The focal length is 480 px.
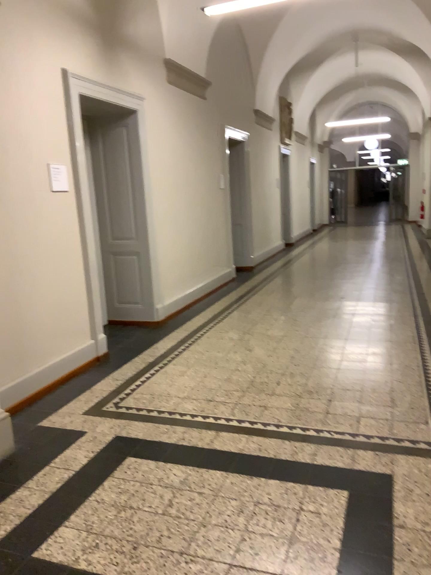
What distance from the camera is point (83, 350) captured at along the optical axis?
162 inches

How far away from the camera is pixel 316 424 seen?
9.78 ft

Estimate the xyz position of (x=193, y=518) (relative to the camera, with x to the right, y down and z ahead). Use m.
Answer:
(-0.10, 1.07, 2.16)

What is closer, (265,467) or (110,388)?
(265,467)

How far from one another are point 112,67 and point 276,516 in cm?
414

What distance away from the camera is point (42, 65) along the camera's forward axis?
142 inches

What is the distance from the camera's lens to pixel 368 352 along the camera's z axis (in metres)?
4.21

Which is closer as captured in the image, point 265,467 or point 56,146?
point 265,467

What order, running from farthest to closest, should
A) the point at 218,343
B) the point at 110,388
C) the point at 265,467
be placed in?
1. the point at 218,343
2. the point at 110,388
3. the point at 265,467

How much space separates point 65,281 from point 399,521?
9.54ft

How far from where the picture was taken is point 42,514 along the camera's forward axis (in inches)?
87.7

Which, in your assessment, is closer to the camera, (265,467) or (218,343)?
(265,467)

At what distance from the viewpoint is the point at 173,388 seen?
3.66 meters

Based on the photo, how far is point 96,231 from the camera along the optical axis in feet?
14.2

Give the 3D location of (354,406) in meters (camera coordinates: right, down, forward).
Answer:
(0.94, 0.84, 3.21)

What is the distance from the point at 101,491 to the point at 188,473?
1.47 ft

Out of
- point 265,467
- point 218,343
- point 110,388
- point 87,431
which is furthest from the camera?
point 218,343

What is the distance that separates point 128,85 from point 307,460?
395cm

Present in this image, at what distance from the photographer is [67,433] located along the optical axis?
300 cm

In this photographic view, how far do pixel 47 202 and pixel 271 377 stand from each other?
221 centimetres

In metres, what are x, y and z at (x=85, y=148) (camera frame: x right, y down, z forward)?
(-1.10, -1.13, 4.07)

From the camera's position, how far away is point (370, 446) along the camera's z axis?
2691 mm

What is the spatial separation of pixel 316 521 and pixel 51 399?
215cm
